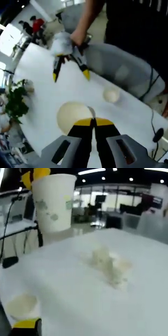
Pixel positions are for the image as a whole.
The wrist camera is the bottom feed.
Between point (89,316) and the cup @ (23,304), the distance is 0.169 m.
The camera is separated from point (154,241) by 0.927 m.
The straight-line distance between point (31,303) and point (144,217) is 1.197 m.
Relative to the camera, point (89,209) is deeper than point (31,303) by 5.043 m.
